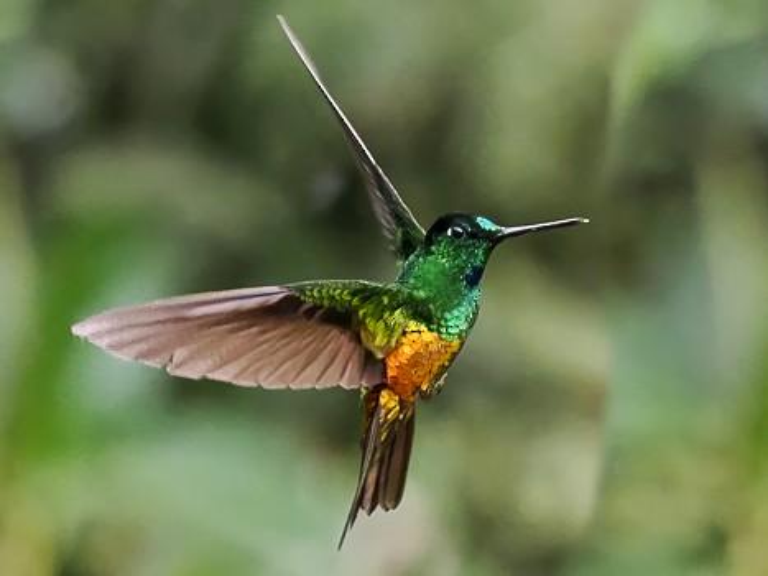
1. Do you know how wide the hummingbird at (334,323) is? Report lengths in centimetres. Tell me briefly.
Probably around 14.4 cm.
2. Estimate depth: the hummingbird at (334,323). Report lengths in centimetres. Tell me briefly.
48.5 cm from the camera.
